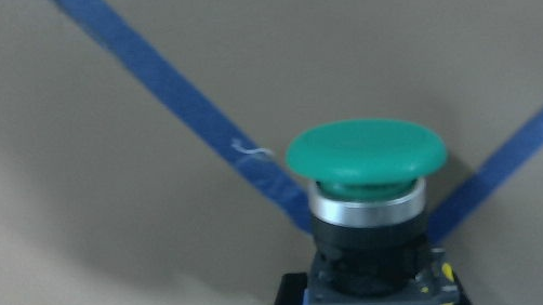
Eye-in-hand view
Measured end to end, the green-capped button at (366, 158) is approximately 0.042 meters.
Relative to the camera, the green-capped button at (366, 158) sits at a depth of 0.126 meters.
